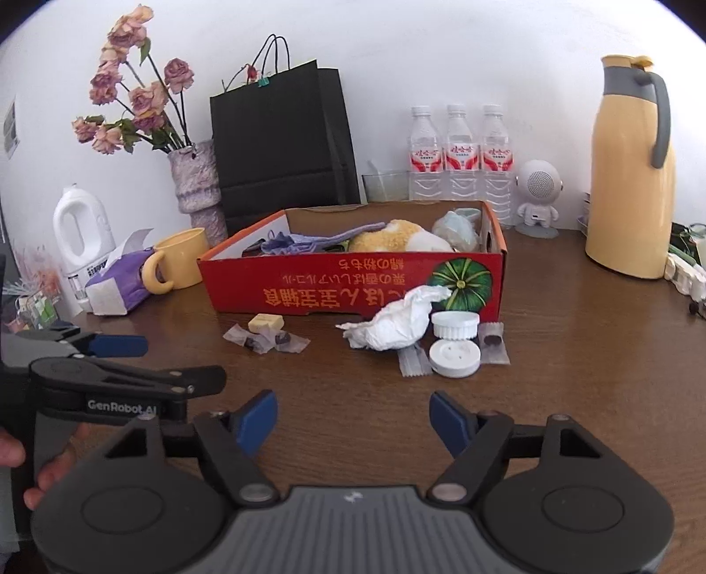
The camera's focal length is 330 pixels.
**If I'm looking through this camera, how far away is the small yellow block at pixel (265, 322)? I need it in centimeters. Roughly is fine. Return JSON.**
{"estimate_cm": 32}

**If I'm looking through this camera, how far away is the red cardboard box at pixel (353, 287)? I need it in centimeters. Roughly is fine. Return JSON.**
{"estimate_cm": 31}

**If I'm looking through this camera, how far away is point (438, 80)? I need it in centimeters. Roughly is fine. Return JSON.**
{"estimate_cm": 46}

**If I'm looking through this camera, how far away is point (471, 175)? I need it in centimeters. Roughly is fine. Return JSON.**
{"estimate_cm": 50}

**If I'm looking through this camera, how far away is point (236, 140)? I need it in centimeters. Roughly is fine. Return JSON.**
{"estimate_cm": 53}

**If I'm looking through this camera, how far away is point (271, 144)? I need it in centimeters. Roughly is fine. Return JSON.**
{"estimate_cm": 51}

